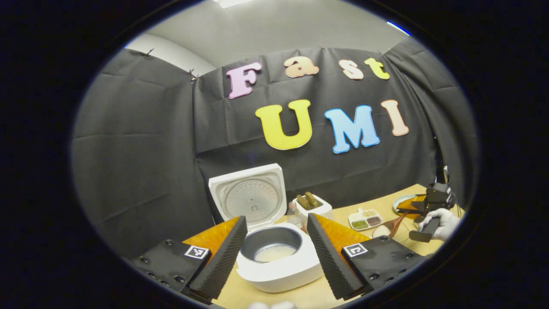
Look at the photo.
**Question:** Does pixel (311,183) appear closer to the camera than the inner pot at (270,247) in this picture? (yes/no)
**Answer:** no

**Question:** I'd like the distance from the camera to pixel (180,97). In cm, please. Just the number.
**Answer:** 80.2

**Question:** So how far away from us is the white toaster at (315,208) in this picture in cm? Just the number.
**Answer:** 55.6

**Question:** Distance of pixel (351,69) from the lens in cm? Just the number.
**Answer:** 74.8

